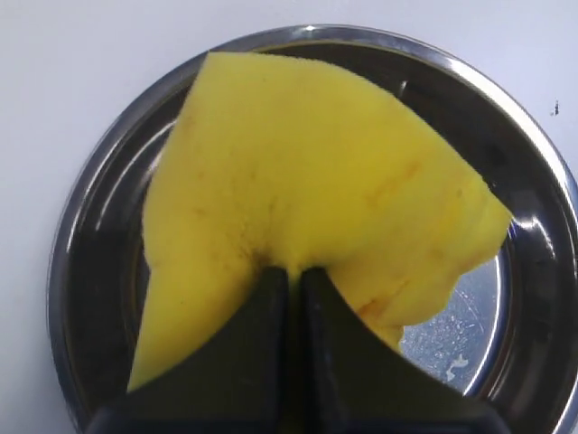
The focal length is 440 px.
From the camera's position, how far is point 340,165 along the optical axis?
0.134 m

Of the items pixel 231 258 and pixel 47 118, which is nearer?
pixel 231 258

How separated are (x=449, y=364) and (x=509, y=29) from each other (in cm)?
17.5

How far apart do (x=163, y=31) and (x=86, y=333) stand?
6.18 inches

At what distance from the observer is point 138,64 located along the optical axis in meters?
0.239

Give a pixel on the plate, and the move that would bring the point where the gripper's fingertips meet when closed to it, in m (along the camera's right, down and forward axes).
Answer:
[362,38], offset (0.031, -0.105, 0.078)

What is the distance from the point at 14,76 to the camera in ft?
0.791

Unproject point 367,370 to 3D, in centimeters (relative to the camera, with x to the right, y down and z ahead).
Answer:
(1.2, 2.6, 6.8)

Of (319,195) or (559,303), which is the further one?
(559,303)

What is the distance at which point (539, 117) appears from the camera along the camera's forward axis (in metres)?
0.231

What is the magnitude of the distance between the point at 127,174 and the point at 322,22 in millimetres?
128

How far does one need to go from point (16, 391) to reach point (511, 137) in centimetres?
26.9

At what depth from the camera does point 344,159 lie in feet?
0.440

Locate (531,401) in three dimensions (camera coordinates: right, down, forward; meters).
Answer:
(0.106, 0.089, 0.197)

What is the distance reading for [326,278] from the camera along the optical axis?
10.9 centimetres

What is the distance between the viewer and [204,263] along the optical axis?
0.129 meters

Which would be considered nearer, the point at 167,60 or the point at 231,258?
the point at 231,258

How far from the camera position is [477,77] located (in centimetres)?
19.4
